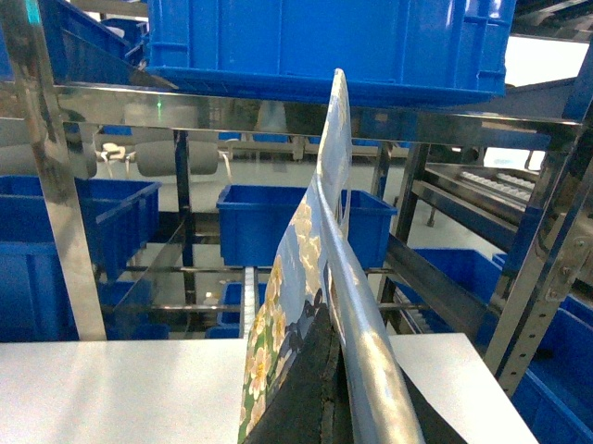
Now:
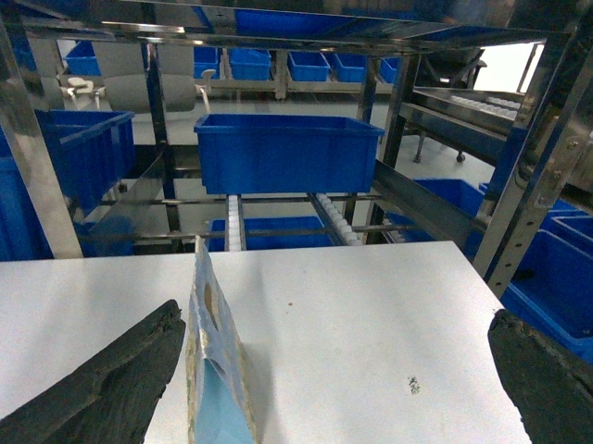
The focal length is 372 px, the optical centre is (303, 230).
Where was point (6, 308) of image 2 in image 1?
[31, 394]
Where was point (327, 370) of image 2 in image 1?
out of view
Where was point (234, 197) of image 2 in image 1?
[251, 269]
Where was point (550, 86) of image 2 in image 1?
[553, 195]
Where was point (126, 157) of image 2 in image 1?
[150, 225]
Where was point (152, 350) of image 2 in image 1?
on the gripper
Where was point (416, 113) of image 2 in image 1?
[427, 191]
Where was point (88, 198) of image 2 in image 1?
[113, 269]
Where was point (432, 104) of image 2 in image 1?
[442, 184]
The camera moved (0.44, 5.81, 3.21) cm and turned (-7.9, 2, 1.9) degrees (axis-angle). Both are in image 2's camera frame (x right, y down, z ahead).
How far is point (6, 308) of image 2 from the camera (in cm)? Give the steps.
In image 1: (31, 394)
Lens distortion: small
Without the rotation = (31, 394) rotated by (7.9, -2, -1.9) degrees = (30, 348)
Disparity in y = 348 - 308 = 40 px
Pixels from centre = 348 - 230 = 118 px
Depth = (focal length * move down - pixels from centre * move ahead) / disparity = (372 * 5.81 - 118 * 3.21) / 40 = (2161.32 - 378.78) / 40 = 1782.54 / 40 = 44.6 cm
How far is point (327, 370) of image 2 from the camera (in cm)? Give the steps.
In image 1: out of view, so can't triangulate
Estimated depth ~ 39.0 cm
